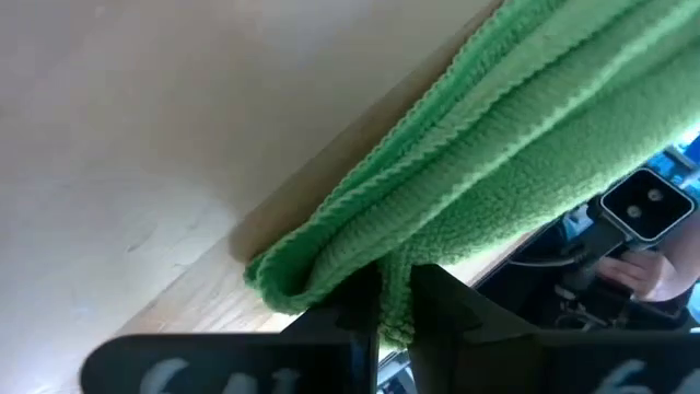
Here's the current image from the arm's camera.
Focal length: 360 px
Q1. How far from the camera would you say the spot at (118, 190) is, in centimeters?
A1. about 5.7 cm

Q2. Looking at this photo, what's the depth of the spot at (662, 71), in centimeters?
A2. about 9.8 cm

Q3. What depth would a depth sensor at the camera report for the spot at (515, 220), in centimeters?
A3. about 10.2 cm

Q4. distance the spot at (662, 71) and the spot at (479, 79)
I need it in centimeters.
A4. about 5.5 cm

